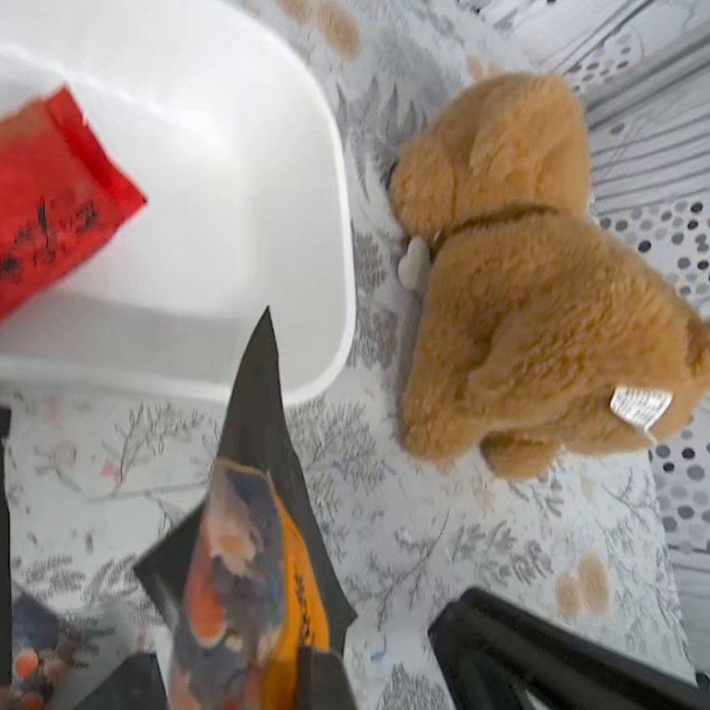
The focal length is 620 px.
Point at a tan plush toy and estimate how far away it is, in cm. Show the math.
Position in the image: (554, 322)
Edges: (395, 173), (656, 439)
Span in pixels = √((656 - 395)² + (439 - 173)²) = 373 px
Actual span ≈ 20.7 cm
Distance = focal length × actual span / span in pixels = 620 × 20.7 / 373 = 34.4 cm
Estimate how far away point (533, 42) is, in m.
0.64
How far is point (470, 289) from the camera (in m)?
0.36
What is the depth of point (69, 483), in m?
0.24
